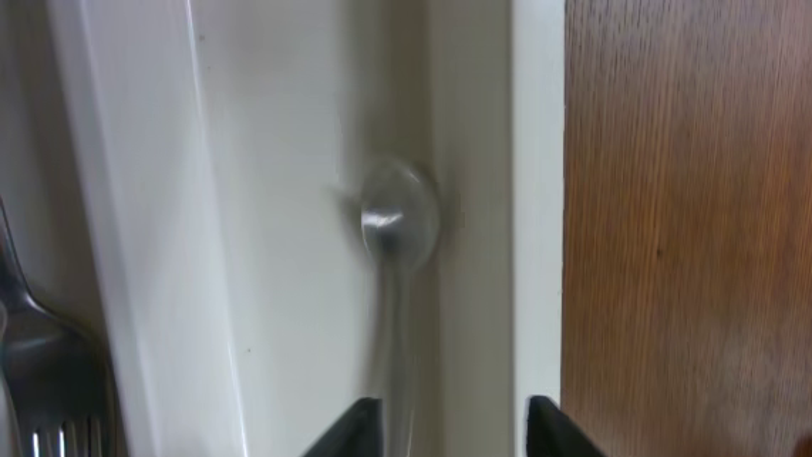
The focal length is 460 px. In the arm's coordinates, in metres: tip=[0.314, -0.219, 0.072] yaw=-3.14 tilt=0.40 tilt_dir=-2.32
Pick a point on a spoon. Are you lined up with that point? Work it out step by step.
Spoon: at (400, 201)
Where the gripper would land: (395, 317)
Gap right in the picture ≈ 0.001 m
Gap up in the picture ≈ 0.042 m
Picture right, in the arm's axes = (cos(yaw), sin(yaw)) = (cos(-3.14), sin(-3.14)) = (-1.000, -0.002)
Picture up, in the arm's axes = (-sin(yaw), cos(yaw)) = (0.002, -1.000)
Move = gap right * picture right + gap up * picture up = 0.001 * (-1.000, -0.002) + 0.042 * (0.002, -1.000) = (-0.001, -0.042) m
Target = tip + move = (0.314, -0.219) + (-0.001, -0.042) = (0.313, -0.261) m
Length of the move = sqrt((-0.001)^2 + (-0.042)^2) = 0.042 m
Lined up (within 0.02 m)? 0.042 >= 0.02, so no
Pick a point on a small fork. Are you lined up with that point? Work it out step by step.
Small fork: at (54, 368)
Where the gripper would land: (395, 317)
Gap right in the picture ≈ -0.103 m
Gap up in the picture ≈ -0.007 m
Picture right, in the arm's axes = (cos(yaw), sin(yaw)) = (cos(-3.14), sin(-3.14)) = (-1.000, -0.002)
Picture up, in the arm's axes = (-sin(yaw), cos(yaw)) = (0.002, -1.000)
Move = gap right * picture right + gap up * picture up = -0.103 * (-1.000, -0.002) + (-0.007) * (0.002, -1.000) = (0.103, 0.007) m
Target = tip + move = (0.314, -0.219) + (0.103, 0.007) = (0.417, -0.212) m
Length of the move = sqrt(0.103^2 + 0.007^2) = 0.103 m
Lined up (within 0.02 m)? 0.103 >= 0.02, so no
